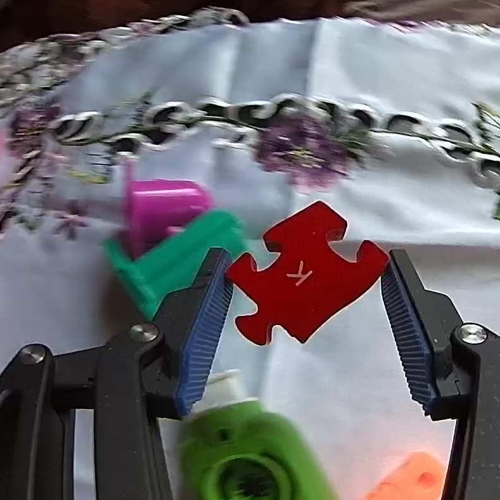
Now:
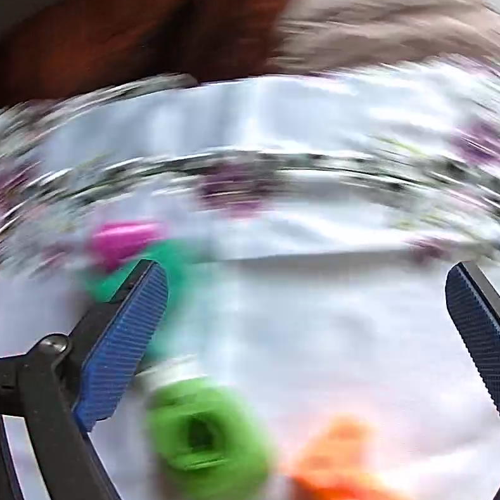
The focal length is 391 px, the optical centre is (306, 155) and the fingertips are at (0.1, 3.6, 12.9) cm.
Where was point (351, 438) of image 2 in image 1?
[429, 484]
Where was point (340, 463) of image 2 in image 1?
out of view
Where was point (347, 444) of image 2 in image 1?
[424, 491]
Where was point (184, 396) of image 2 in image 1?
[233, 425]
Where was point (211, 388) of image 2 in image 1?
[267, 415]
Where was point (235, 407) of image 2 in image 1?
[294, 441]
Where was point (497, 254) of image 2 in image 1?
out of view
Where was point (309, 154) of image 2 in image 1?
[396, 115]
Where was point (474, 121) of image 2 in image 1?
out of view
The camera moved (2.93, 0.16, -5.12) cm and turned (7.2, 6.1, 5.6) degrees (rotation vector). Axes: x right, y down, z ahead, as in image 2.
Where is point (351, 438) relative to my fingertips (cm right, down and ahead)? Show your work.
In image 1: (429, 484)
Lens distortion: too large to triangulate
Estimated depth ≈ 14.6 cm
Right of the camera ≈ 2.1 cm
Down from the camera ≈ 13.1 cm
From the fingertips = (right, down, depth) - fingertips = (2.1, 13.1, 14.6) - (0.1, 3.6, 12.9) = (2.0, 9.5, 1.7) cm
Would the fingertips close on that exact spot? no
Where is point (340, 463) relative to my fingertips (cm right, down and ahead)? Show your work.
In image 1: out of view, so can't triangulate
Estimated depth ≈ 13.6 cm
Right of the camera ≈ 1.6 cm
Down from the camera ≈ 14.0 cm
From the fingertips = (right, down, depth) - fingertips = (1.6, 14.0, 13.6) - (0.1, 3.6, 12.9) = (1.5, 10.4, 0.7) cm
Would the fingertips close on that exact spot? no
